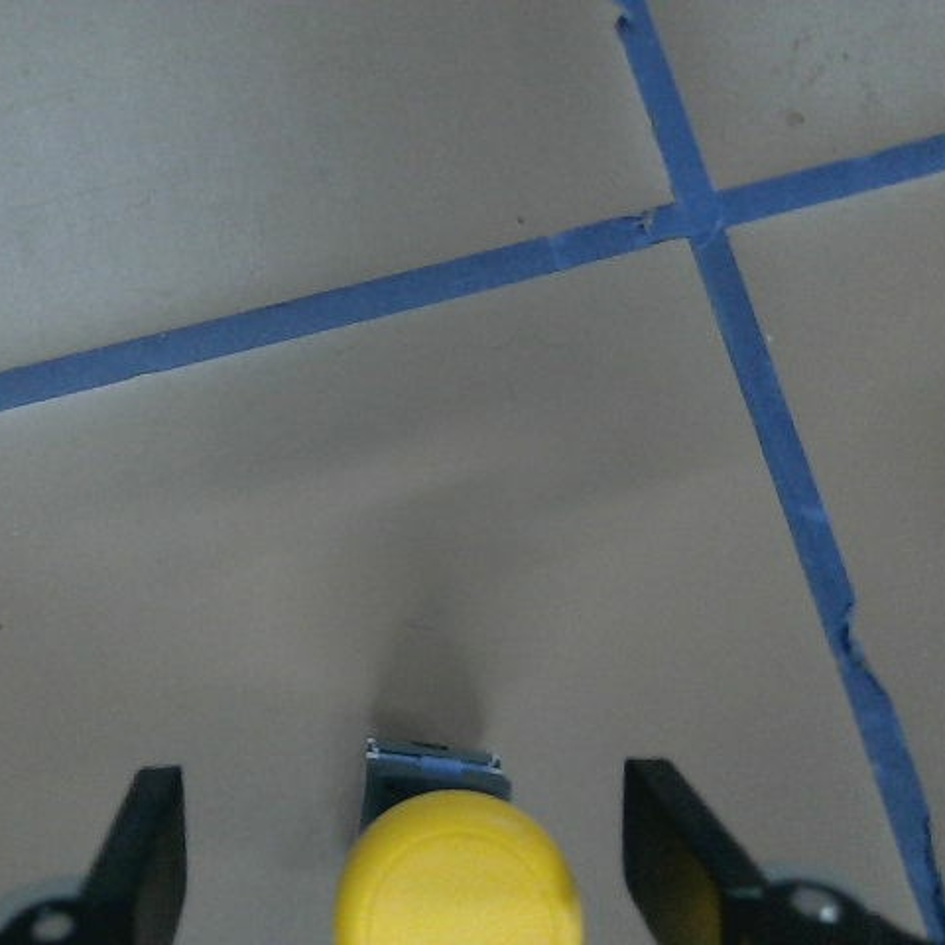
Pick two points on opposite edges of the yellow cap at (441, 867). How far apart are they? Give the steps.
Physical size ~ 3.7 cm
Edges: (347, 867), (567, 867)
Apparent size = 567 - 347 = 220 px
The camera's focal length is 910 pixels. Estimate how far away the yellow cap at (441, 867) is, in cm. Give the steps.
Depth = focal length * physical size / apparent size = 910 * 3.7 / 220 = 15.3 cm
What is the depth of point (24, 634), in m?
0.221
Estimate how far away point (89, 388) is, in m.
0.231
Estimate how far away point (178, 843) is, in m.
0.142
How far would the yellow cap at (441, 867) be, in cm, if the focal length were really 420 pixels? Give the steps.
Depth = focal length * physical size / apparent size = 420 * 3.7 / 220 = 7.1 cm
